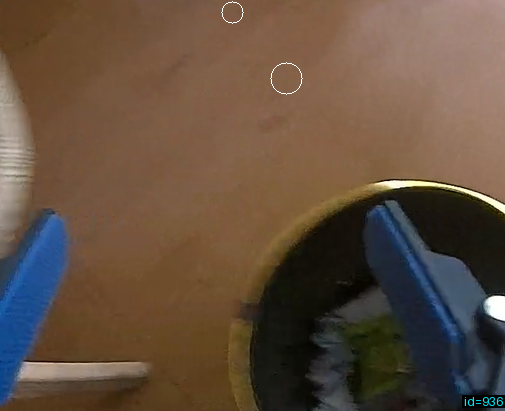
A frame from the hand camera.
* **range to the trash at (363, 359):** 512 mm
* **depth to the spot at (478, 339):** 78 mm
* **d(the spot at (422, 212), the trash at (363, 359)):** 207 mm
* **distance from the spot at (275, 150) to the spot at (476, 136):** 289 mm
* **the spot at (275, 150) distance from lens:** 693 mm
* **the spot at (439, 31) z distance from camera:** 701 mm
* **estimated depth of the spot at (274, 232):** 646 mm
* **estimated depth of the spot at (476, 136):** 624 mm
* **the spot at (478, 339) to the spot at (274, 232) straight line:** 568 mm
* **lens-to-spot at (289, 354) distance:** 499 mm
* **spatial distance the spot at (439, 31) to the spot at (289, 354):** 538 mm
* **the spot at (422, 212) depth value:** 386 mm
